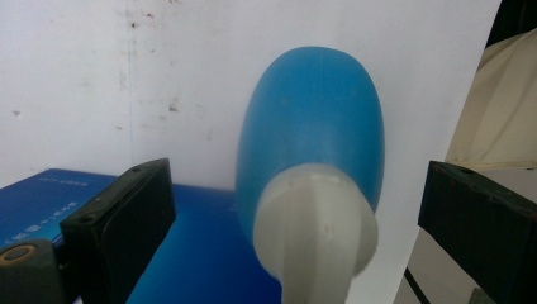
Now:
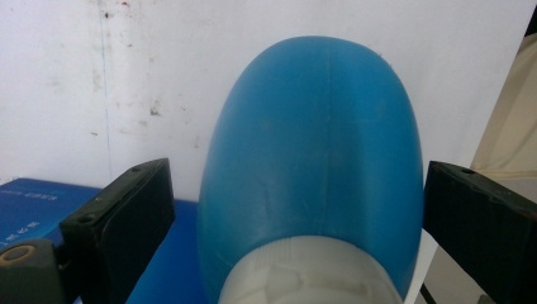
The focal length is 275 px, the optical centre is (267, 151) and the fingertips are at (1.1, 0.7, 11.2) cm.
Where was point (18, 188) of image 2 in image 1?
[53, 176]
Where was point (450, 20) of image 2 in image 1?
[425, 29]
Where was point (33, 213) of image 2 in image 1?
[70, 196]
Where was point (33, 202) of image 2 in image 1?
[68, 187]
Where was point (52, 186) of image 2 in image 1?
[81, 175]
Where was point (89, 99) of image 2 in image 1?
[115, 97]
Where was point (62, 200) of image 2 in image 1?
[92, 186]
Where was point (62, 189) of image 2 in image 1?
[90, 177]
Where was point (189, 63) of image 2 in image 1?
[204, 66]
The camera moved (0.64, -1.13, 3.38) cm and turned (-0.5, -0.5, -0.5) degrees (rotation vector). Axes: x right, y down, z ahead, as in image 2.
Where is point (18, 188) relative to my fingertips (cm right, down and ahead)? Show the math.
Match in image 1: (53, 176)
Lens distortion: small
Corrected for the turn = (53, 176) rotated by (0.5, 0.5, 0.5) degrees = (57, 172)
Parallax in x = 57 - 18 = 39 px
Pixels from centre = 57 - 267 = -210 px
Depth = (focal length * move right - pixels from centre * move ahead) / parallax = (275 * 0.64 - (-210) * 3.38) / 39 = (176 - (-709.8)) / 39 = 885.8 / 39 = 22.7 cm
Right of the camera ≈ -20.8 cm
Down from the camera ≈ 3.0 cm
Offset = (right, down, depth) - fingertips = (-20.8, 3.0, 22.7) - (1.1, 0.7, 11.2) = (-21.9, 2.3, 11.5) cm
Between the fingers? no
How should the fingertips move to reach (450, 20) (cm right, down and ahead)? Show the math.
Match in image 1: (425, 29)
Lens distortion: small
Corrected for the turn = (425, 29) rotated by (0.5, 0.5, 0.5) degrees = (430, 27)
Parallax in x = 430 - 450 = -20 px
Pixels from centre = 430 - 267 = 163 px
Depth = (focal length * move right - pixels from centre * move ahead) / parallax = (275 * 0.64 - 163 * 3.38) / (-20) = (176 - 550.94) / (-20) = -374.94 / (-20) = 18.7 cm
Right of the camera ≈ 12.6 cm
Down from the camera ≈ -9.1 cm
Offset = (right, down, depth) - fingertips = (12.6, -9.1, 18.7) - (1.1, 0.7, 11.2) = (11.5, -9.8, 7.5) cm
Between the fingers? no
